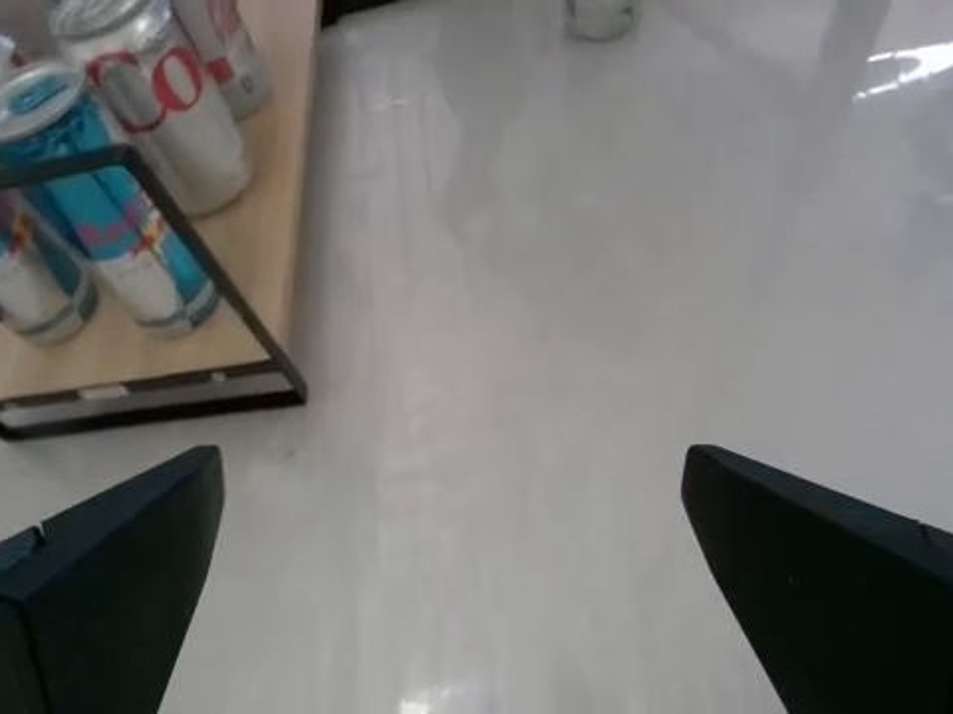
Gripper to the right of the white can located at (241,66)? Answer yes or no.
Yes.
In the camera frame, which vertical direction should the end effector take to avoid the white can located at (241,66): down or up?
Down.
